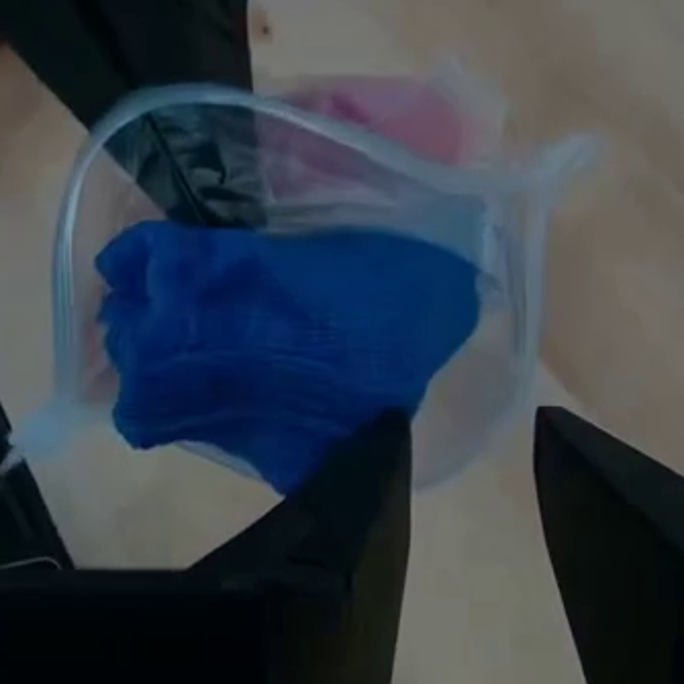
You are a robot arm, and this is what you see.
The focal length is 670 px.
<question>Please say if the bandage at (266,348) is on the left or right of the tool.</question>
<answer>Left</answer>
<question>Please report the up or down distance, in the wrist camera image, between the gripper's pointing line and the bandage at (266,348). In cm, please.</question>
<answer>Up 1.2 cm</answer>
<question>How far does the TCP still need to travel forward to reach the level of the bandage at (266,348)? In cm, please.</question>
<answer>0.6 cm</answer>
